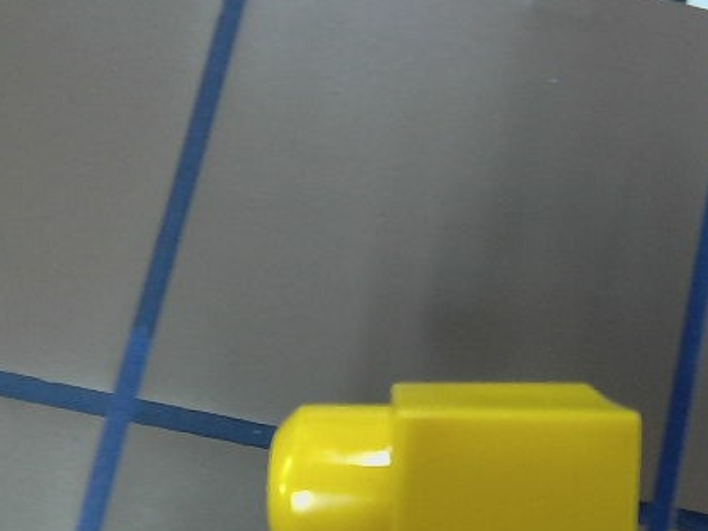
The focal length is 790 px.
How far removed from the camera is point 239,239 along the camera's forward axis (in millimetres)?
352

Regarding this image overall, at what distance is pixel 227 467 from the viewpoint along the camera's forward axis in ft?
1.10

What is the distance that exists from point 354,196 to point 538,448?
0.24 m

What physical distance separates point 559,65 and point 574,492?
28.7 cm

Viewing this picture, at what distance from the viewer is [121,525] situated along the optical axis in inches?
12.96

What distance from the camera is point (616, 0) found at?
381 millimetres

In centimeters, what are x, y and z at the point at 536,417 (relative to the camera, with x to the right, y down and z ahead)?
(3.0, 2.5, 12.8)

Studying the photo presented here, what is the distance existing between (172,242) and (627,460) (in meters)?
0.26

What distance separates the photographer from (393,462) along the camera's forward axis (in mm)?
131

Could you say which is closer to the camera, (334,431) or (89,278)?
(334,431)

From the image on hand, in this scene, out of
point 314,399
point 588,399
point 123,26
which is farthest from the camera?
point 123,26

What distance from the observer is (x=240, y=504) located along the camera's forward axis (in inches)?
13.11

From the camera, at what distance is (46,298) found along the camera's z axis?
13.50 inches

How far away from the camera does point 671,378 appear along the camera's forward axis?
0.35 metres

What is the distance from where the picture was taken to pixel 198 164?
35.6 cm

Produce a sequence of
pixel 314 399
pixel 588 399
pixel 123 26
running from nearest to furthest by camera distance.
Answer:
pixel 588 399 → pixel 314 399 → pixel 123 26

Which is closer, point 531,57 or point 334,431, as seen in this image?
point 334,431

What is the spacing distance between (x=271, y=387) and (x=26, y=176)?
0.462ft

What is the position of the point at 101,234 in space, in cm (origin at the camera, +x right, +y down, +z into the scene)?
(-11.0, -1.3, 34.9)

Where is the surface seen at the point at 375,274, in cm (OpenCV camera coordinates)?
(1.0, 0.4, 35.3)

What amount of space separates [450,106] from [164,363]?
173mm

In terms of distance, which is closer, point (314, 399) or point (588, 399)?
point (588, 399)

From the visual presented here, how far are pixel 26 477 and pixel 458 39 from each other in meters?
0.27
